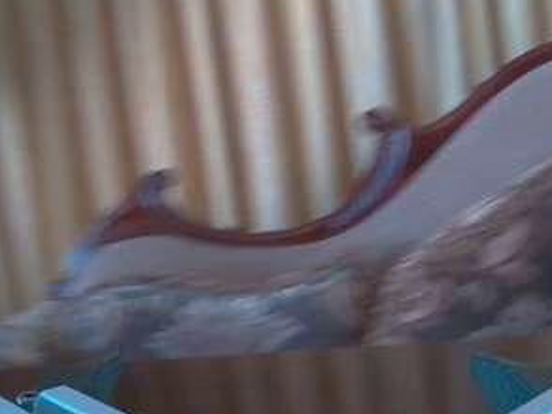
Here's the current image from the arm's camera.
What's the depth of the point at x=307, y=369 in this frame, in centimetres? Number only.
55.7
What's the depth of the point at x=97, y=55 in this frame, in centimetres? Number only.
239.7
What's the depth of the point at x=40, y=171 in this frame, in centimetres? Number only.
250.3
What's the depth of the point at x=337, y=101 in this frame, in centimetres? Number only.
226.6
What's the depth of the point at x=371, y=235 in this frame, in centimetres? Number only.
172.8
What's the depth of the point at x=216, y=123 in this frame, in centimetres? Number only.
234.9
